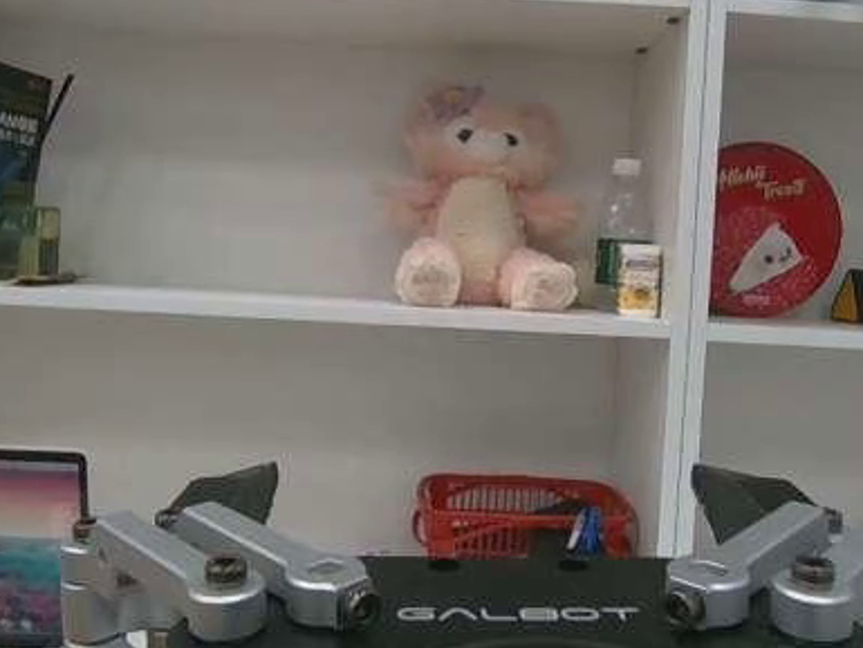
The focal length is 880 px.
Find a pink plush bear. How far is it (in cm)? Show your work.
Position in the image: (483, 216)
Edge pixels: (391, 199), (565, 199)
Size in pixels = 565 - 391 = 174 px
Real size: about 20.9 cm
Distance from the camera = focal length * real size / size in pixels = 880 * 20.9 / 174 = 105.7 cm
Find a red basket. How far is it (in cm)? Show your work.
Position in the image: (467, 514)
Edge pixels: (415, 516), (635, 516)
Size in pixels = 635 - 415 = 220 px
Real size: about 25.1 cm
Distance from the camera = focal length * real size / size in pixels = 880 * 25.1 / 220 = 100.4 cm
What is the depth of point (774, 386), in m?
1.177
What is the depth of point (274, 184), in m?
1.146
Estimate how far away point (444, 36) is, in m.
1.078
